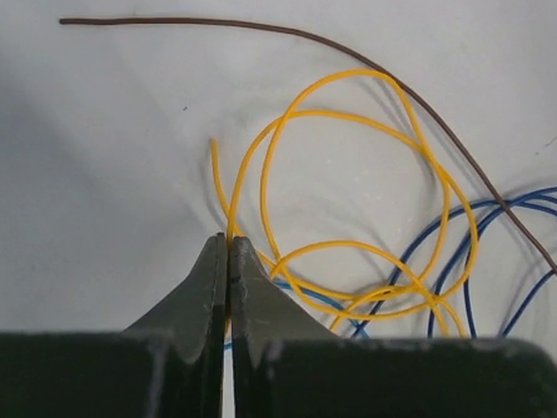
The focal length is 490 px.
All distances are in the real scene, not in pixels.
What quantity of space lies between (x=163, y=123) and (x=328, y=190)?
6.4 centimetres

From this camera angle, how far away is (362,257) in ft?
0.619

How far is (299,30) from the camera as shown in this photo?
165mm

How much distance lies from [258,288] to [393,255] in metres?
0.102

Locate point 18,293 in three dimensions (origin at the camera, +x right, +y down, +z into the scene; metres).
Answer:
(-0.091, 0.030, 0.164)

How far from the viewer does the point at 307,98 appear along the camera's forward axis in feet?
0.562

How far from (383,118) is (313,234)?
4.9 cm

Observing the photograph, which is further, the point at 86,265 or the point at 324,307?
the point at 324,307

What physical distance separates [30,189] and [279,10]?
10.4 cm

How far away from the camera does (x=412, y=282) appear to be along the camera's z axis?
0.194 metres

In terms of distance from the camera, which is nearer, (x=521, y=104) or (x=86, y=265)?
(x=86, y=265)

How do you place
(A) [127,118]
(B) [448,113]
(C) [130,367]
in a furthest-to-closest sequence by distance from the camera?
(B) [448,113] > (A) [127,118] > (C) [130,367]

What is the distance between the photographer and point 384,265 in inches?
7.54

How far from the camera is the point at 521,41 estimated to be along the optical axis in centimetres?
18.4

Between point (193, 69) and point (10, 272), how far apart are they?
9.4cm

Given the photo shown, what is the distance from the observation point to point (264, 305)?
9.1 cm

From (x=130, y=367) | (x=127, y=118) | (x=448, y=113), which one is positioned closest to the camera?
(x=130, y=367)

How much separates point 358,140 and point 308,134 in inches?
0.74

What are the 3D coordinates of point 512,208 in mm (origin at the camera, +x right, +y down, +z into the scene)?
(91, -1, 198)

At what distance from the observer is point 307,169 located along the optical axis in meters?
0.177

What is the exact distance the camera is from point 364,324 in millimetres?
192

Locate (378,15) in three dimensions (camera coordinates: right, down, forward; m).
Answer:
(0.035, -0.067, 0.170)

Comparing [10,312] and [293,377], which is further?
[10,312]
